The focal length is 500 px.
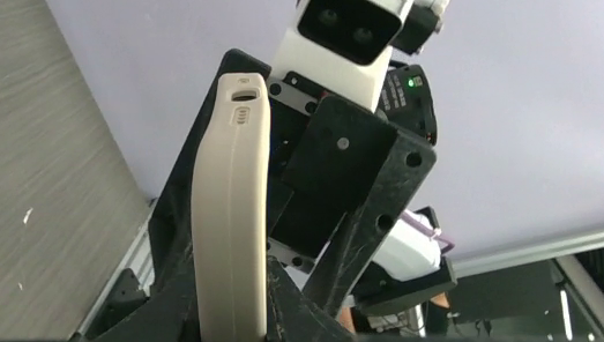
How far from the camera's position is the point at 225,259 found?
8.0 centimetres

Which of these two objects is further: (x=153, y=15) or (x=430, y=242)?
(x=153, y=15)

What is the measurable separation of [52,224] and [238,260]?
620 mm

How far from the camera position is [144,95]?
2.745 feet

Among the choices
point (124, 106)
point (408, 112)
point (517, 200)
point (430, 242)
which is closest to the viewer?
point (408, 112)

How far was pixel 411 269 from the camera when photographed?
0.549 metres

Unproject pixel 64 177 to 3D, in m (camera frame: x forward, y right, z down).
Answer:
(0.663, -0.334, 0.009)

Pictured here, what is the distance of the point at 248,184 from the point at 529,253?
37.81 inches

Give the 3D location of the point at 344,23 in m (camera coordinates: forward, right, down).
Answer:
(0.241, 0.019, -0.069)

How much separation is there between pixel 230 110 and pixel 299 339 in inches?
1.78

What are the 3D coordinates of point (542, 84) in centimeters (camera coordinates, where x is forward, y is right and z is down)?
(83.3, 37.0, -13.3)

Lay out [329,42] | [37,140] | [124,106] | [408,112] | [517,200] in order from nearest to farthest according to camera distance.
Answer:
[329,42]
[408,112]
[37,140]
[124,106]
[517,200]

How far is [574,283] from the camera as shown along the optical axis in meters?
4.627

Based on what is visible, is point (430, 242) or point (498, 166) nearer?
point (430, 242)

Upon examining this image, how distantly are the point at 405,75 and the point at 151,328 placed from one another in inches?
11.02

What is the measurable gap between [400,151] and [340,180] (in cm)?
3.4

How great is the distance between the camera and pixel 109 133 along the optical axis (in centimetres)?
82.2

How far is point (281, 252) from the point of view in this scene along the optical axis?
27.3cm

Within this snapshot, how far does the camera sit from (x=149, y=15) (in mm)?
784

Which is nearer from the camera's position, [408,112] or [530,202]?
[408,112]

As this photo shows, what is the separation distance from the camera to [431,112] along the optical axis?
13.02 inches

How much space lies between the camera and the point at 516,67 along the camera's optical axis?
0.822m

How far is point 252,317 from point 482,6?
80.0 centimetres
